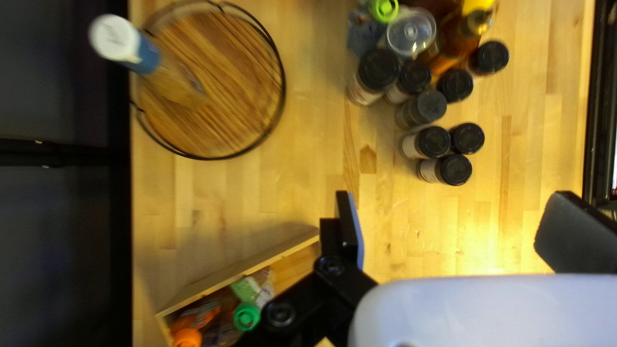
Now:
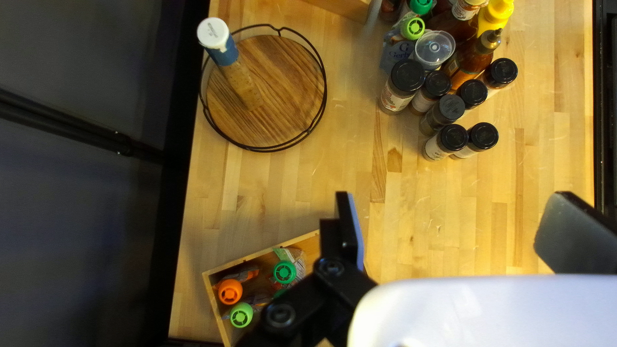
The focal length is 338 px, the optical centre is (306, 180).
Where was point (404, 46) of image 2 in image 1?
[374, 26]
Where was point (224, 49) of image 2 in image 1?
[134, 59]
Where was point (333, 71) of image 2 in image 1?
[292, 55]
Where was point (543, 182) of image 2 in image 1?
[530, 176]
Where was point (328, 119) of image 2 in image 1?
[289, 114]
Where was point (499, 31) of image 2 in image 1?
[491, 11]
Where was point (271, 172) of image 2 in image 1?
[228, 181]
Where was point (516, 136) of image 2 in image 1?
[502, 125]
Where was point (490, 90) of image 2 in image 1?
[475, 78]
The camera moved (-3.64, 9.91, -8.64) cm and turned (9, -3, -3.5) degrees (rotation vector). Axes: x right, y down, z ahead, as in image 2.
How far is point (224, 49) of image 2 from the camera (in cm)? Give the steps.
In image 1: (134, 59)
Lens distortion: small
With the camera's turn undone = (134, 59) rotated by (-9, 3, 3.5) degrees = (168, 109)
Shift in y = 109 − 49 = 60 px
Pixels from centre = 109 − 180 = -71 px
Depth = (focal length × move down − pixels from centre × move ahead) ÷ shift = (338 × 9.91 − (-71) × (-8.64)) ÷ 60 = (3349.58 − 613.44) ÷ 60 = 2736.14 ÷ 60 = 45.6 cm
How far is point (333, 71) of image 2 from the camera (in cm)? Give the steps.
In image 1: (292, 55)
Lens distortion: small
With the camera's turn undone = (292, 55) rotated by (-9, 3, 3.5) degrees = (316, 112)
Shift in y = 112 − 71 = 41 px
Pixels from centre = 112 − 180 = -68 px
Depth = (focal length × move down − pixels from centre × move ahead) ÷ shift = (338 × 9.91 − (-68) × (-8.64)) ÷ 41 = (3349.58 − 587.52) ÷ 41 = 2762.06 ÷ 41 = 67.4 cm
